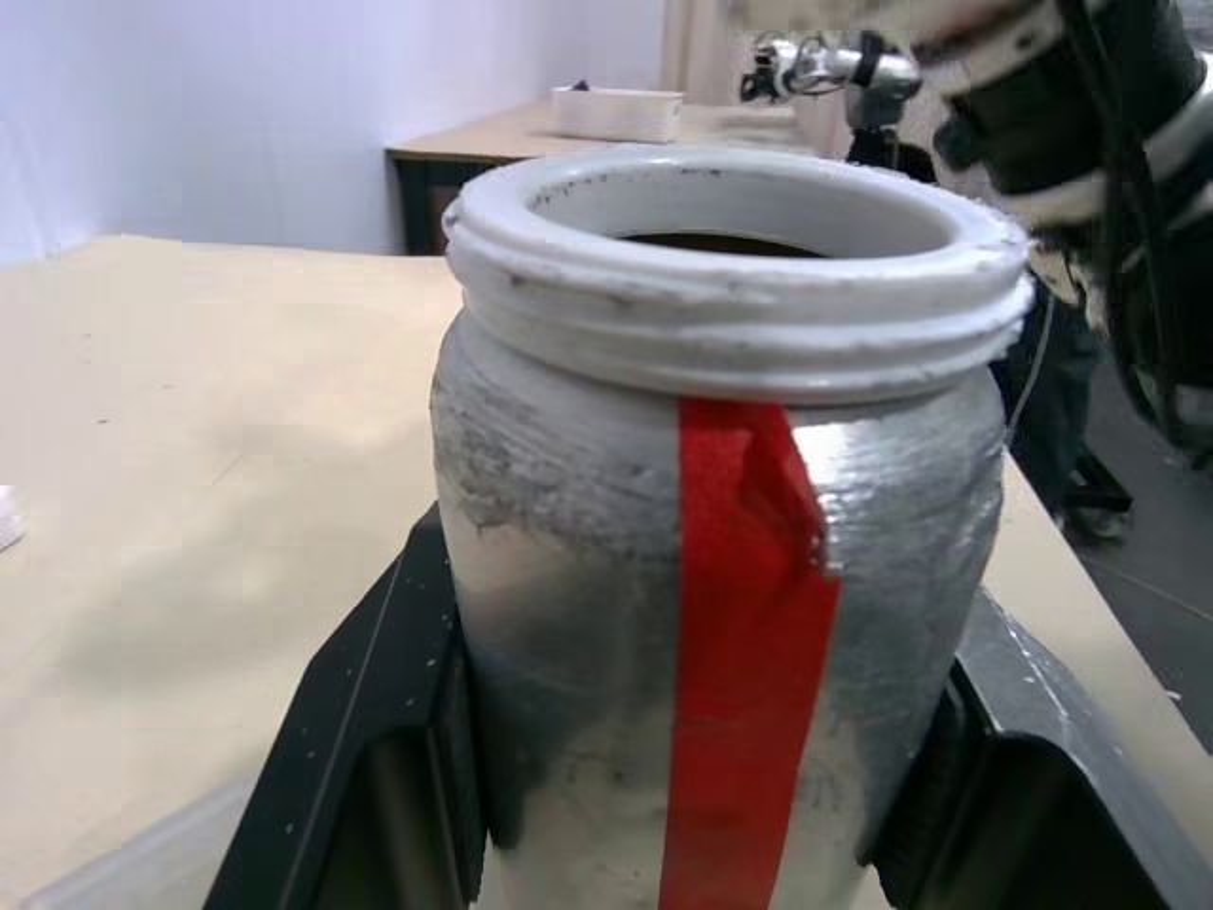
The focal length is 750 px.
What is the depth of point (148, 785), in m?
0.22
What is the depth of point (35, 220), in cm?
66.6
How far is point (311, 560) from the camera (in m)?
0.32
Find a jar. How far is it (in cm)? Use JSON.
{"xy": [592, 313], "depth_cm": 5.1}
